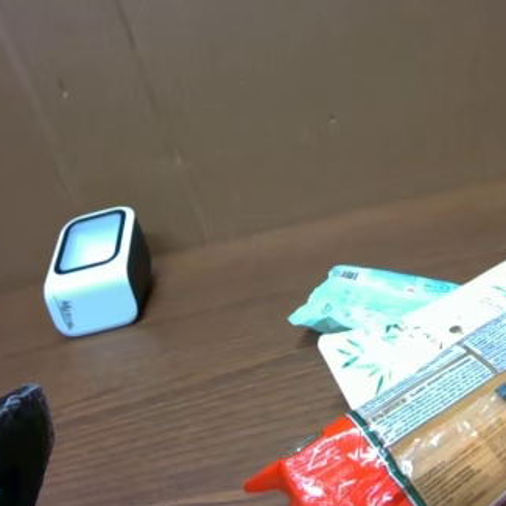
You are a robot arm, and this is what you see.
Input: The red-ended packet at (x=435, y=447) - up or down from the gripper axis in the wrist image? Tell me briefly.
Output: Nudge it down.
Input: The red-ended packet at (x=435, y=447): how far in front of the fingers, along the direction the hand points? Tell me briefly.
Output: 109 millimeters along the approach axis.
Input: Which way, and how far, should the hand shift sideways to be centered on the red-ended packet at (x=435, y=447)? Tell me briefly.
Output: My estimate is 67 millimeters right.
